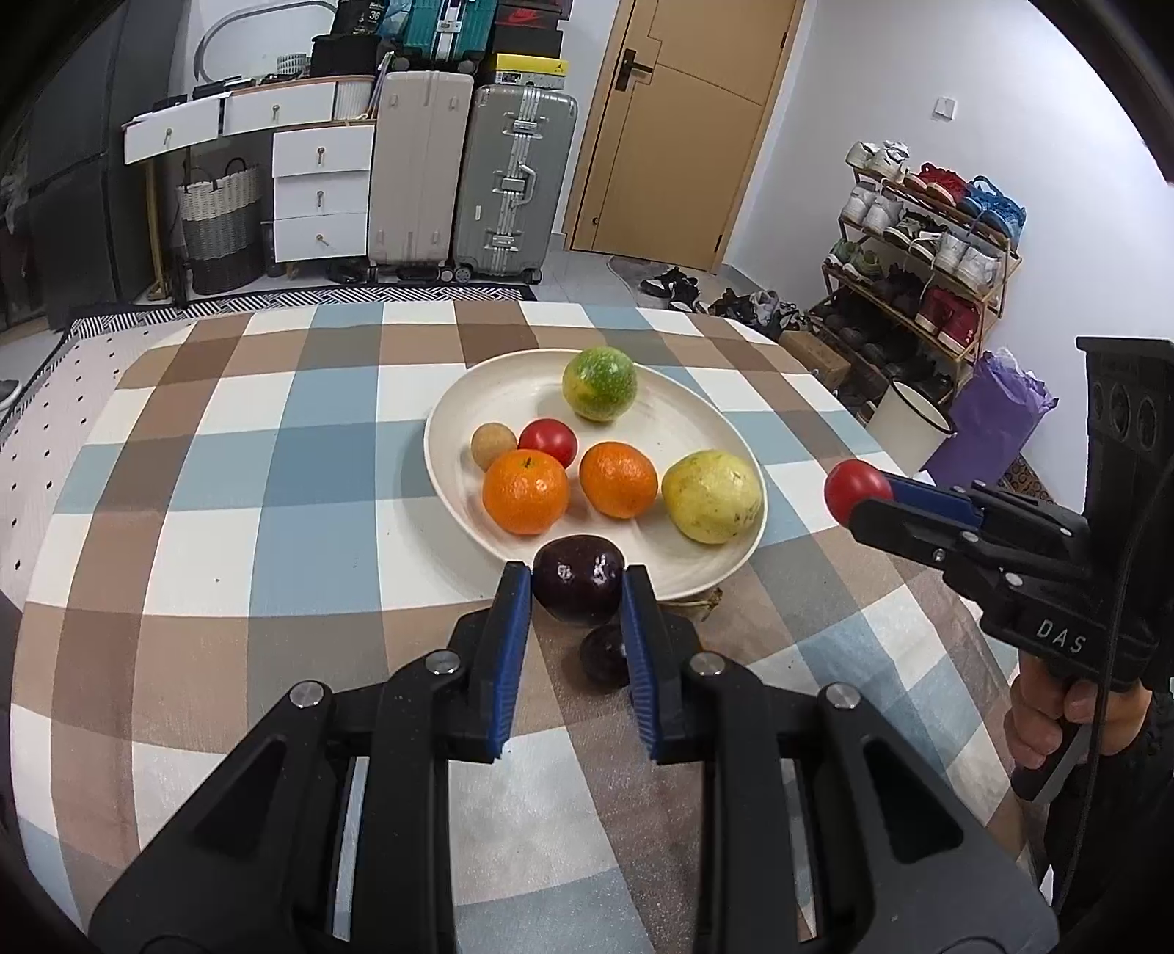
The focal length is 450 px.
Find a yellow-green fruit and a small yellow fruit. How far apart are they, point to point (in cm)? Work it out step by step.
Yellow-green fruit: pixel (711, 492), depth ~ 27.2 cm
Small yellow fruit: pixel (491, 442), depth ~ 29.7 cm
Difference in the image plane ~ 14.4 cm
Depth difference = 29.7 - 27.2 = 2.5 cm
Total distance = sqrt(difference in the image plane**2 + depth difference**2) = sqrt(14.4**2 + 2.5**2) = 14.6 cm
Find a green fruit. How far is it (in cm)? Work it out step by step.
Pixel: (601, 376)
Edges: (562, 384), (636, 384)
Size in the image = 636 - 562 = 74 px
Real size ~ 5.9 cm
Distance from the camera = focal length * real size / size in the image = 450 * 5.9 / 74 = 35.9 cm
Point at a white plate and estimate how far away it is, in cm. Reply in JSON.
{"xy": [515, 389], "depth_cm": 36.7}
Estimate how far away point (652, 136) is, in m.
2.11
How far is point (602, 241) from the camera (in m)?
2.56
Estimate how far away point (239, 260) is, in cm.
146.6
